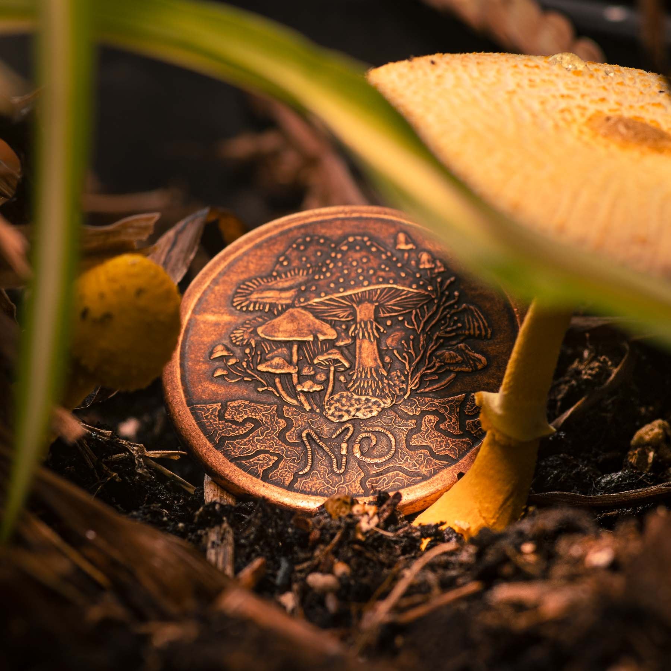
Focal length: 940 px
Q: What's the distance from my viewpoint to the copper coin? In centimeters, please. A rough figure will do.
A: approximately 10 cm
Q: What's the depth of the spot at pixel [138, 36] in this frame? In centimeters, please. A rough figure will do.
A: approximately 6 cm
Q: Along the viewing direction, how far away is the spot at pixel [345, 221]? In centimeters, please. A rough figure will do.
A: approximately 11 cm
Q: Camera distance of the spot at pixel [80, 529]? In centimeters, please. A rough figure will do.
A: approximately 7 cm
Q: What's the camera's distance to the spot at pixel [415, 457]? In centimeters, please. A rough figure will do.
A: approximately 10 cm
